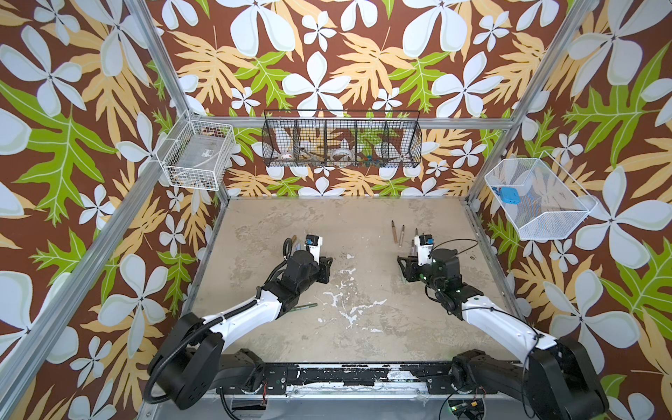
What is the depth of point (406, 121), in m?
0.930
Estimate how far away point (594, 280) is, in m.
0.653
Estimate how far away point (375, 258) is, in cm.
101.6
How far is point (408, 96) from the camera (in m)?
0.883
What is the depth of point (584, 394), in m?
0.414
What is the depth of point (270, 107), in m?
0.916
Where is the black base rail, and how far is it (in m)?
(429, 380), 0.752 m
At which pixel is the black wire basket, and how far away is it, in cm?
(297, 138), 97.9 cm
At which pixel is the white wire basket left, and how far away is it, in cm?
(196, 154), 86.9 cm
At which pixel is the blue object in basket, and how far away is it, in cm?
(508, 195), 87.2 cm
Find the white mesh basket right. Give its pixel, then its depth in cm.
(551, 203), 79.3 cm
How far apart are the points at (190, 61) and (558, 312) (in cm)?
136.6
